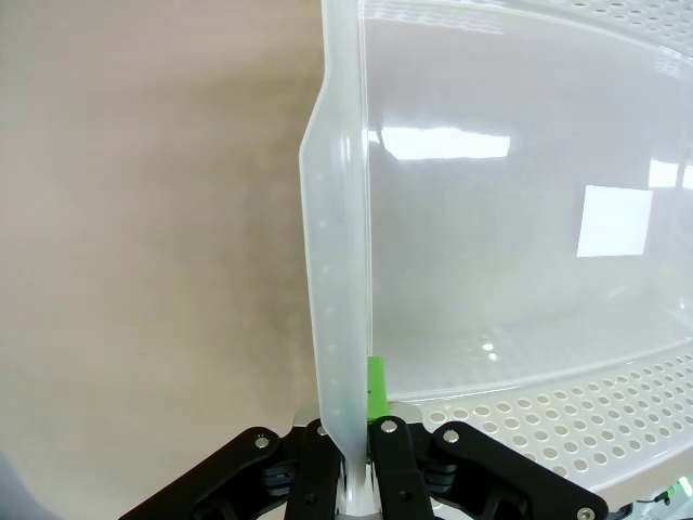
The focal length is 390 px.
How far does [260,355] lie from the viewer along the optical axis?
0.190 meters

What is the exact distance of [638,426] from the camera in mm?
147

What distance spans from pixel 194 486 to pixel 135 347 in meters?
0.127

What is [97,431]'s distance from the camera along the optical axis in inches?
8.08

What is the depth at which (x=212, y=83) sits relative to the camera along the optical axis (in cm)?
14.5

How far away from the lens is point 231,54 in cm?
14.2

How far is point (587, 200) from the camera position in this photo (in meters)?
0.170

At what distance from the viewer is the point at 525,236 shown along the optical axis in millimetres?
176

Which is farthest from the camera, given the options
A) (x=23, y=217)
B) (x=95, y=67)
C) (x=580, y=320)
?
(x=580, y=320)

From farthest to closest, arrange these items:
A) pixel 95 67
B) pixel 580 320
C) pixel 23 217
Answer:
pixel 580 320
pixel 23 217
pixel 95 67

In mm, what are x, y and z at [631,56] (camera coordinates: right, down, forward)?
(148, -108, 143)

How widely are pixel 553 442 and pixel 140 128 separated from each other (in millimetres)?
236

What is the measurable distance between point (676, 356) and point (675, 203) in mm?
103

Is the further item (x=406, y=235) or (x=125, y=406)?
(x=125, y=406)

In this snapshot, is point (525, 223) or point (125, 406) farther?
point (125, 406)

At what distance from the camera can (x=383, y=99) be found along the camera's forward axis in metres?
0.152

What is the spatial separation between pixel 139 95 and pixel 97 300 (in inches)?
4.10

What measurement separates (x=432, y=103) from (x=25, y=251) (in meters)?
0.221

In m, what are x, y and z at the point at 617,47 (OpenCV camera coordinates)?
(0.137, -0.110, 0.141)

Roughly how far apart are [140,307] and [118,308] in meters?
0.013

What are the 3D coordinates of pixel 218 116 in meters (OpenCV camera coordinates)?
(-0.053, -0.062, 0.150)

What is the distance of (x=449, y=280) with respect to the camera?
181 mm

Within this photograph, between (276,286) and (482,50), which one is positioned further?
(276,286)
